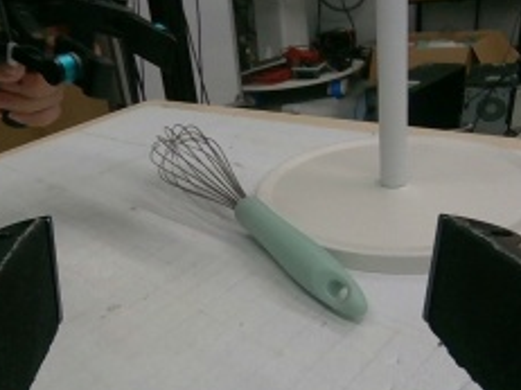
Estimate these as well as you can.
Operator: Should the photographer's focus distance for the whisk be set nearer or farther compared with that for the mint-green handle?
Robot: Farther
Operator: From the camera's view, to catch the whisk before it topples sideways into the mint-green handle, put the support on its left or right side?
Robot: Right
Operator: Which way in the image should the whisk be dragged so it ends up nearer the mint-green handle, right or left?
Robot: Right
